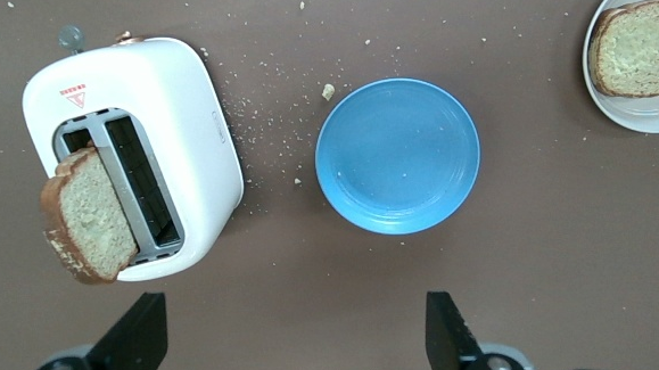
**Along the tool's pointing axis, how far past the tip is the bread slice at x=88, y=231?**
19.2 centimeters from the fingertips.

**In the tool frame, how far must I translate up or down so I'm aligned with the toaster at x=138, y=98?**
The up/down offset of the toaster at x=138, y=98 from the tool axis, in the gripper's frame, is 7.4 centimeters up.

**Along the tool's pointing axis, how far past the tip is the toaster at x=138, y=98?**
22.2 centimeters from the fingertips.

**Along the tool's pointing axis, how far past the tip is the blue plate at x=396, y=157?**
38.7 centimeters from the fingertips.

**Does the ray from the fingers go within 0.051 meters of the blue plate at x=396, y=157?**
no

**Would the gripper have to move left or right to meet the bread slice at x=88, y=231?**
Going by the photo, left.

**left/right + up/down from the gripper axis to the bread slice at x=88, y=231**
The alignment correction needed for the bread slice at x=88, y=231 in the tool frame is 18.5 centimeters to the left and 3.4 centimeters down.

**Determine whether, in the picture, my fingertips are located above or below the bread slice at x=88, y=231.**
In the picture, the fingertips are below the bread slice at x=88, y=231.

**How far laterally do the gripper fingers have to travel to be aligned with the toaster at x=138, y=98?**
Roughly 15.2 centimeters to the left for the toaster at x=138, y=98.

